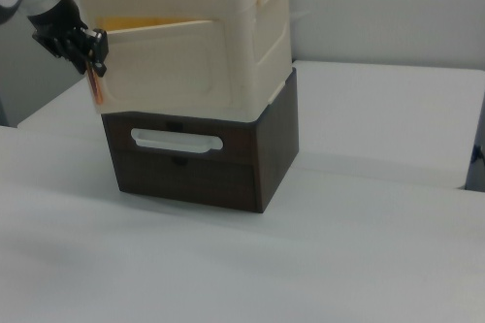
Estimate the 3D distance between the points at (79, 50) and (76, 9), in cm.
7.2
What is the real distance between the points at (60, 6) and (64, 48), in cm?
10.6
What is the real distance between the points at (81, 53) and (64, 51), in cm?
3.6
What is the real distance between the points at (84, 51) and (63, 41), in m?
0.04
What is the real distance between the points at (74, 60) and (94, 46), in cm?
9.0
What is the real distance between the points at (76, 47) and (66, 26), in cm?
5.3
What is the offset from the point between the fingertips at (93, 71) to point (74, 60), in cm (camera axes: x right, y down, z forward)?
-3.0, -1.4, -2.4
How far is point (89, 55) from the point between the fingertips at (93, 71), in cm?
6.6
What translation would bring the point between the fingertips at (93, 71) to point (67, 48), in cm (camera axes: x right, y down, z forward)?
-3.5, -2.8, -5.2
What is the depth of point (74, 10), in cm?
91.8
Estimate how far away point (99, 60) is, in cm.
98.4
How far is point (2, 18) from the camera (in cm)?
77.5
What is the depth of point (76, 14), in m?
0.92
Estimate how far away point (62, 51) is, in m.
0.99
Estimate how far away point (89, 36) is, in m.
0.94
